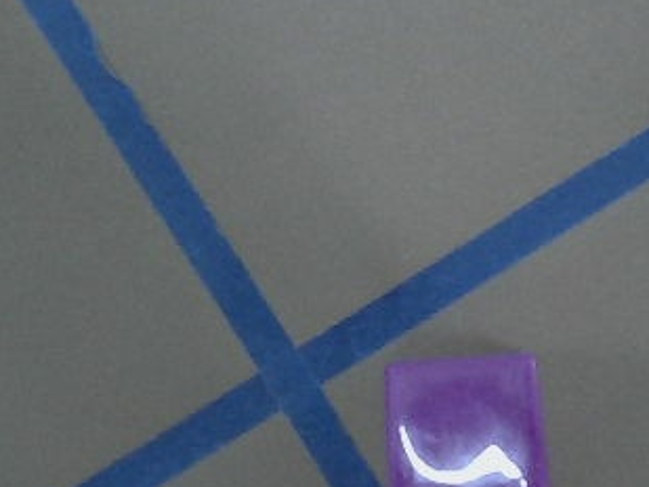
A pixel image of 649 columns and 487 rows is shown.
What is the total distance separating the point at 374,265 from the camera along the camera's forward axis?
0.218 m

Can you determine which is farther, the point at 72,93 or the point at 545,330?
the point at 72,93

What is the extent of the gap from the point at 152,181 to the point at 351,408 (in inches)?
2.71

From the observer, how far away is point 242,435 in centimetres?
21.9

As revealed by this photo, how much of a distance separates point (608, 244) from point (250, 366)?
0.277ft

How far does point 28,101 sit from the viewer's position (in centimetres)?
23.3

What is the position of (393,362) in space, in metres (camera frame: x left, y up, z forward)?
(-0.015, -0.026, 0.214)

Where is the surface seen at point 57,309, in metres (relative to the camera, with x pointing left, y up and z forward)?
(0.060, -0.015, 0.228)

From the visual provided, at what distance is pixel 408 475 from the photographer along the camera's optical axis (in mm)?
183

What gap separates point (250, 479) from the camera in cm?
21.8

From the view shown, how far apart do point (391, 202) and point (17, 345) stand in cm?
9.1

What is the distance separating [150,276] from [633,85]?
0.117 meters

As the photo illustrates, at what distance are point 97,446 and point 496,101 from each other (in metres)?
0.119

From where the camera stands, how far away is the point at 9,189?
23.2 centimetres

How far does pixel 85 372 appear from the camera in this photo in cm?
22.6

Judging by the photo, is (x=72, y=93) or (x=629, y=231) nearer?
(x=629, y=231)

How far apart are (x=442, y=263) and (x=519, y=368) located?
0.037 meters

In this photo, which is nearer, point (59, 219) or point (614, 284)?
point (614, 284)

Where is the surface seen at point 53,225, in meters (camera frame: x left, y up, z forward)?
(0.061, 0.004, 0.230)

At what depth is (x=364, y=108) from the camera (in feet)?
0.727

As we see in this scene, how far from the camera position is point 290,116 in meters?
0.224
